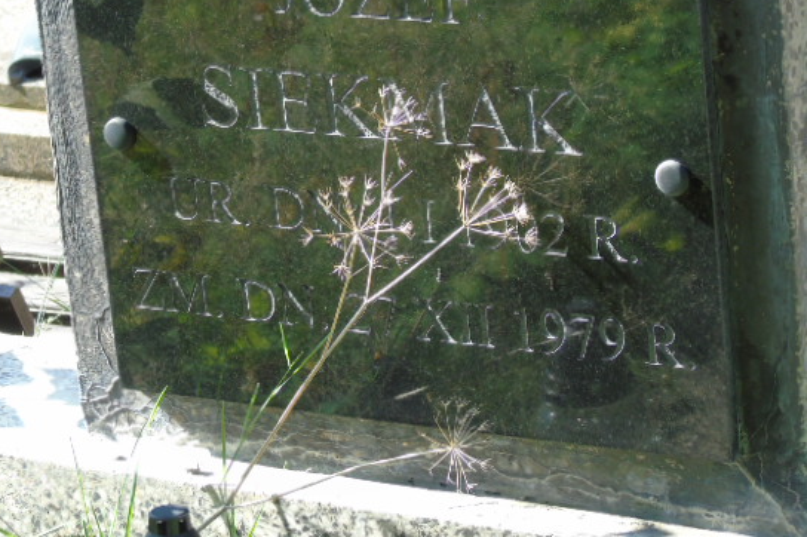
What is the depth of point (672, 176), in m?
2.591
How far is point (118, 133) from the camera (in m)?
2.817
